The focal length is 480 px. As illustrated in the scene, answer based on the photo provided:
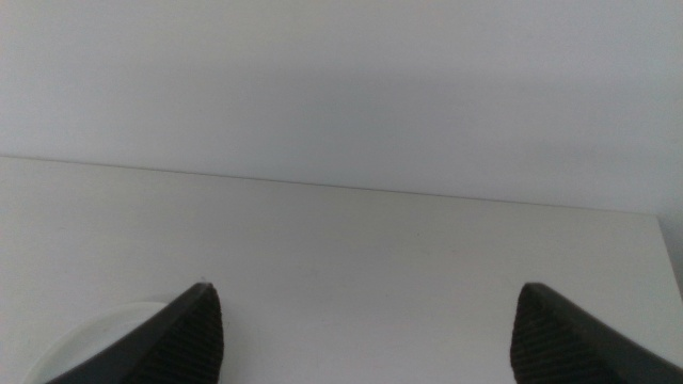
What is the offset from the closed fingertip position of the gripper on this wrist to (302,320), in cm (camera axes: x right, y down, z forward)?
(-4.0, 9.9, 38.3)

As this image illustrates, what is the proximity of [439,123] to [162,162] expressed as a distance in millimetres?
382

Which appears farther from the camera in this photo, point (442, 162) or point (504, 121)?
point (442, 162)

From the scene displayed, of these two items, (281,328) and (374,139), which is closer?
(281,328)

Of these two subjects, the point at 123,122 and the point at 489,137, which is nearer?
the point at 489,137

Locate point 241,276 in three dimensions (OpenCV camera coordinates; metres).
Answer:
(-0.105, 0.094, 0.547)

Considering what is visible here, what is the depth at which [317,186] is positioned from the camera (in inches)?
25.32

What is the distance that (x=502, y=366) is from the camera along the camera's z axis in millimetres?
454

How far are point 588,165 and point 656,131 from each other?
7.3cm

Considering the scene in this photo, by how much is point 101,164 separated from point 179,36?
28.2 centimetres

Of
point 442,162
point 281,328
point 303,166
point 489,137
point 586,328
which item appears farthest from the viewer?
point 303,166

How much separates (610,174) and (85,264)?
24.24 inches

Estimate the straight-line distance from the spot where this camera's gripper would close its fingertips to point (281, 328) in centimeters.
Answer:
39.8

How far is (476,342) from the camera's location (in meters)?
0.471

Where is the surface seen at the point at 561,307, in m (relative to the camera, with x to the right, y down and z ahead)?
(0.048, 0.024, 0.102)

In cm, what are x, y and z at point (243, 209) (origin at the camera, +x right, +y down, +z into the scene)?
(-11.7, 2.0, 62.3)

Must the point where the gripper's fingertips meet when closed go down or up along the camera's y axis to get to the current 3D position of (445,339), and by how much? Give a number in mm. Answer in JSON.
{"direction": "down", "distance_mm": 111}

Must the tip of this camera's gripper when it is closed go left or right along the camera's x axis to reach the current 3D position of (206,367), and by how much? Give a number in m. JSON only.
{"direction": "left", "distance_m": 0.036}

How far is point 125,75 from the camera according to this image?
577mm

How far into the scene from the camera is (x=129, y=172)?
69.4cm

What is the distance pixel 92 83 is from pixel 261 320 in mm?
361

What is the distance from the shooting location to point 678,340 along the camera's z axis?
45.6 cm

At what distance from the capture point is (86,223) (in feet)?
2.057

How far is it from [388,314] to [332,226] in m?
0.136

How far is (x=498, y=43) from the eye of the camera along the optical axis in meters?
0.465

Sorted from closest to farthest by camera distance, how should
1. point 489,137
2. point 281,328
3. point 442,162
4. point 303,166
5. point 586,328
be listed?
point 586,328
point 281,328
point 489,137
point 442,162
point 303,166

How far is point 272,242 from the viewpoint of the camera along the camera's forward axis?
0.581 meters
